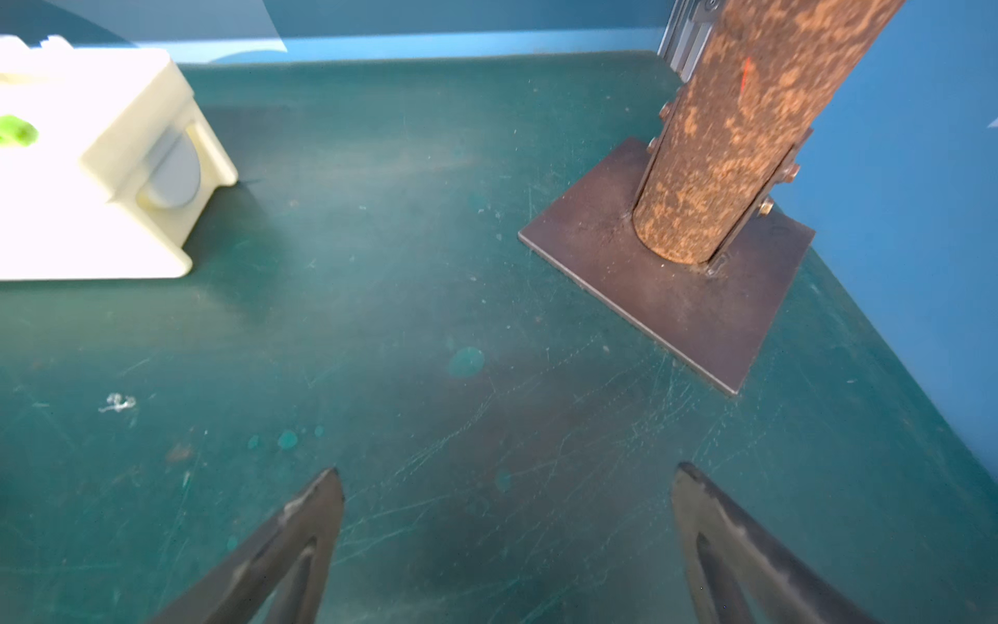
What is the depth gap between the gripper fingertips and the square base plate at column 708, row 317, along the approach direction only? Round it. 12 cm or so.
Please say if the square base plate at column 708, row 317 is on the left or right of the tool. right
